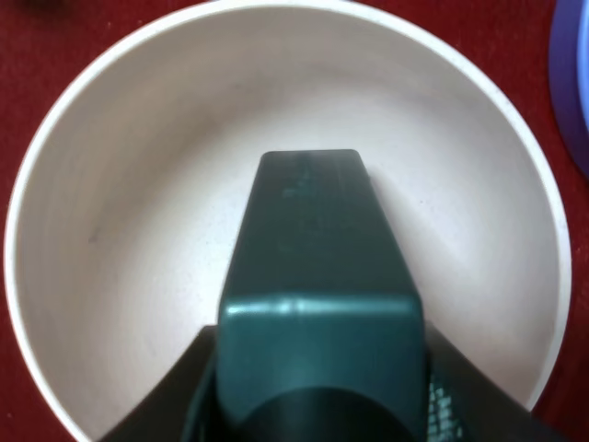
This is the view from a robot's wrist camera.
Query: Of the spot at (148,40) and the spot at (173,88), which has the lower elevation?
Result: The spot at (173,88).
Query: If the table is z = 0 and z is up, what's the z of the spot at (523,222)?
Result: 2.3 in.
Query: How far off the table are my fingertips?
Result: 4.2 in.
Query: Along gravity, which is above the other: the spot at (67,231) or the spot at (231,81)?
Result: The spot at (67,231).
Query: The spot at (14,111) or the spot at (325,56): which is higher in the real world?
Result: The spot at (325,56).
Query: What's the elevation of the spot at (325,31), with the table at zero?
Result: 2.1 in.
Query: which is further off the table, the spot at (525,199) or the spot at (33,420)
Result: The spot at (525,199).
